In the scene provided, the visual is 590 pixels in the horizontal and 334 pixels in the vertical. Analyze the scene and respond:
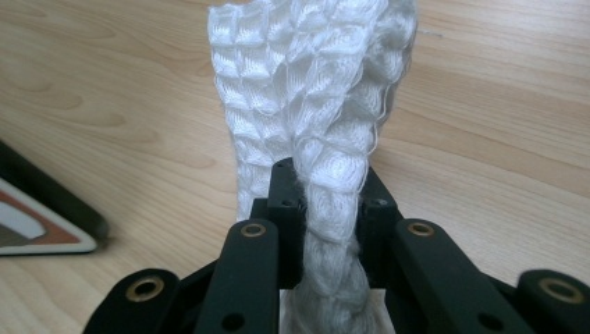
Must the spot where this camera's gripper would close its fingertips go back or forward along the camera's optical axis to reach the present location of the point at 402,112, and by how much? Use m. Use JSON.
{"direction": "forward", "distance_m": 0.052}

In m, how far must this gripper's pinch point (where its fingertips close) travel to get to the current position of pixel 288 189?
0.029

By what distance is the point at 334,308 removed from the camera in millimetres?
78

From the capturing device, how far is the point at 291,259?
0.264ft

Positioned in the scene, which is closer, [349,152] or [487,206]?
[349,152]

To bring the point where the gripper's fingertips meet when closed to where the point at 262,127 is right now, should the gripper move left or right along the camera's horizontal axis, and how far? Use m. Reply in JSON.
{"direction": "left", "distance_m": 0.020}

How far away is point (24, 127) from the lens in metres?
0.235

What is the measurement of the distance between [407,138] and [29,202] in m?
0.184

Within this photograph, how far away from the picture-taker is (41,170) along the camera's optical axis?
214mm

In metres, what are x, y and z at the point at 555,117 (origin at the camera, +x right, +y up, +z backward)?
(0.126, 0.024, -0.145)

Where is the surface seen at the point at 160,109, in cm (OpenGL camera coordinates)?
(-9.2, 4.0, -20.8)

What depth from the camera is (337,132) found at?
0.264 ft

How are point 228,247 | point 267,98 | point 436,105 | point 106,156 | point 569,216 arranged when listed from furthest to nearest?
point 106,156
point 436,105
point 569,216
point 267,98
point 228,247

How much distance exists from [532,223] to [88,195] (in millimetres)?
247

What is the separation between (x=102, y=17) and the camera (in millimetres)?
263

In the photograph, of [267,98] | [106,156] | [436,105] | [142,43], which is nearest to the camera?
[267,98]

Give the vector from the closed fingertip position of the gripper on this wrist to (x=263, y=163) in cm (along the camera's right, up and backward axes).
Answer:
(-2.0, 0.8, 0.0)

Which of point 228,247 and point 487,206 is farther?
point 487,206

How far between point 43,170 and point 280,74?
0.699 ft

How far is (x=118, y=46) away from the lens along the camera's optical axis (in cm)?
24.3

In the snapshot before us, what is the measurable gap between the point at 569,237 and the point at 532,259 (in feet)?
0.059

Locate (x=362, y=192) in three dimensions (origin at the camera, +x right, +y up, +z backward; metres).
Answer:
(0.019, -0.007, -0.083)

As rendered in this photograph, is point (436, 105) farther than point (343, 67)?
Yes

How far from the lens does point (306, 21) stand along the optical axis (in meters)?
0.085

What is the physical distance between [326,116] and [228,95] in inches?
2.18

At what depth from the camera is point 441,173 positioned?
5.83 inches

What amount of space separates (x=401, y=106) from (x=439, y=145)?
3.0cm
